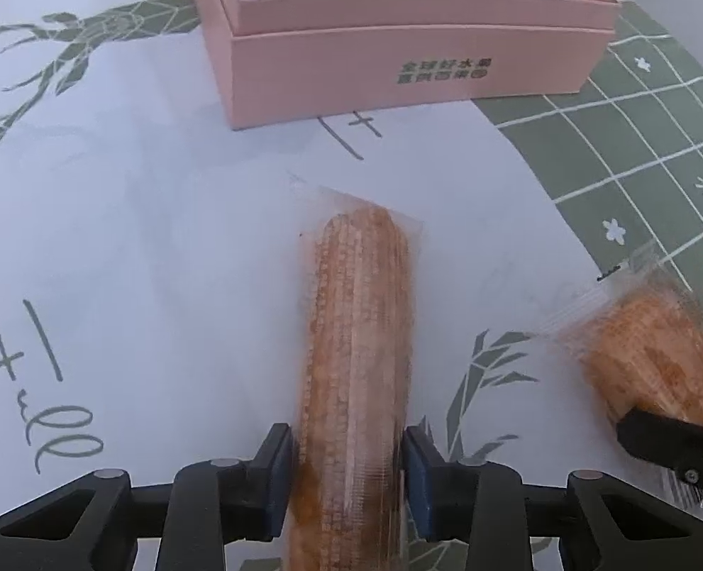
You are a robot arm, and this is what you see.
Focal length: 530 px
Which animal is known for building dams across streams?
Beavers are known for building dams across streams.
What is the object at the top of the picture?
It is a pink box with Chinese writing on its front.
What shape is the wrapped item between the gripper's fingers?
Long, with a rounded end
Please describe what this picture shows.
A black gripper is positioned around a wrapped, orange-brown item on a white and green patterned cloth, with another wrapped item and a pink container nearby.
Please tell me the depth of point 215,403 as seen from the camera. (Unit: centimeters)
16.7 centimeters.
